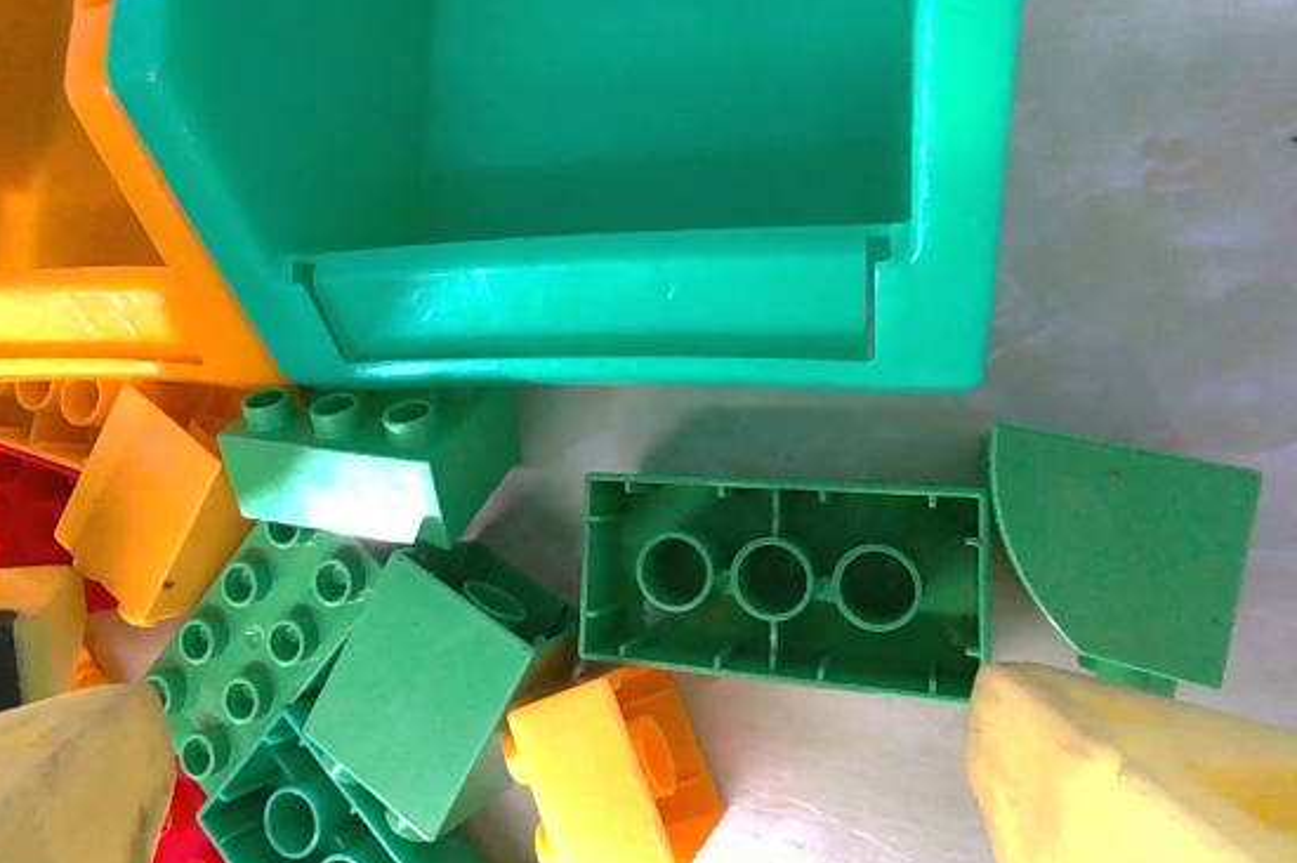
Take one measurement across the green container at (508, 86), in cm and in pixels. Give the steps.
True size ~ 12.1 cm
Opposite edges: (119, 90), (1010, 90)
Apparent size = 1010 - 119 = 891 px
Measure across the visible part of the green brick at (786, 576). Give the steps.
True size ~ 3.1 cm
Opposite edges: (782, 680), (791, 484)
Apparent size = sqrt((791 - 782)**2 + (680 - 484)**2) = 196 px
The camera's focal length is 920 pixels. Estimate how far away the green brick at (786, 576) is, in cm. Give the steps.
Depth = focal length * true size / apparent size = 920 * 3.1 / 196 = 14.6 cm
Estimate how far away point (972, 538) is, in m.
0.14
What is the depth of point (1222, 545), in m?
0.12
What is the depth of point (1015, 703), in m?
0.08
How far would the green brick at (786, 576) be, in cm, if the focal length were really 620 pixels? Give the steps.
Depth = focal length * true size / apparent size = 620 * 3.1 / 196 = 9.8 cm
